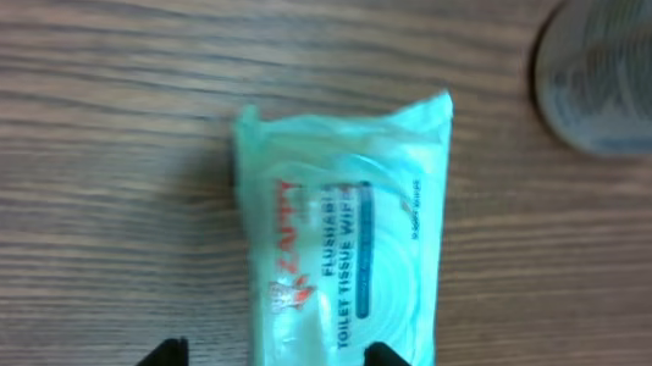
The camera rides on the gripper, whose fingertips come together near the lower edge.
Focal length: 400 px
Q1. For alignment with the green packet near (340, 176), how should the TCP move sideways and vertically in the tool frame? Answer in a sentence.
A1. Slide 0.8 inches to the right and 1.1 inches up.

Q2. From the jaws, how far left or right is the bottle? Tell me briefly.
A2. Maybe 4.1 inches to the right.

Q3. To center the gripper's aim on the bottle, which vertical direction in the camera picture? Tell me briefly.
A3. Up, toward the bottle.

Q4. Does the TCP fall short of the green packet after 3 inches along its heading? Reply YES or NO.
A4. NO

